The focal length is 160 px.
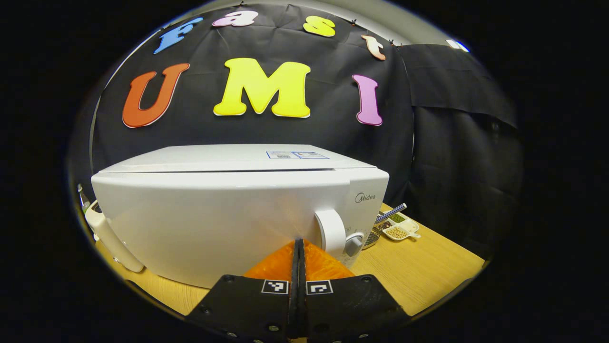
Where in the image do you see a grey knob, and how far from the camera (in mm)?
[353,245], 166 mm

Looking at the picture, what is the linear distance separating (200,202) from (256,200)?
45 millimetres

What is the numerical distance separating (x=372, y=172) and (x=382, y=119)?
618mm

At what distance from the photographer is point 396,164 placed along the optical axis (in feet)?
2.277

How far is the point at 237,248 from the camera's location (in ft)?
0.387

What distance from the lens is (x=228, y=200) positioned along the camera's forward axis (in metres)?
0.103

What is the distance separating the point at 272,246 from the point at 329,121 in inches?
20.80

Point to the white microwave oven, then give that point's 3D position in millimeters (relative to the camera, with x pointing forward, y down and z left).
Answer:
[228,214], at (106, 36, 59)

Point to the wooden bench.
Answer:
[418, 271]

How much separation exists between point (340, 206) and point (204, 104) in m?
0.503

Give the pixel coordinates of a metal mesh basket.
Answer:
(373, 236)

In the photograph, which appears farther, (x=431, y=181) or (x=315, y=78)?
(x=431, y=181)

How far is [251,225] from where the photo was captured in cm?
11.5

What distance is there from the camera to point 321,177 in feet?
0.423

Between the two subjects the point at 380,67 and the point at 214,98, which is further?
the point at 380,67

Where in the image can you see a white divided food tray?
[397,227]

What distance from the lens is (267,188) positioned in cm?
11.0

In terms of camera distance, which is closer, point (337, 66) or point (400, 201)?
point (337, 66)

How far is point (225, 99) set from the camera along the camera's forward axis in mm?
388

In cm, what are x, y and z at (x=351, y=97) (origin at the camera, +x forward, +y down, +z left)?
(54.7, -36.5, -20.7)

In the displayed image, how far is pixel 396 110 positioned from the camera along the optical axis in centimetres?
63.0

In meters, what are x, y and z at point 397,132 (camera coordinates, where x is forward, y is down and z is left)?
(0.657, -0.244, -0.489)
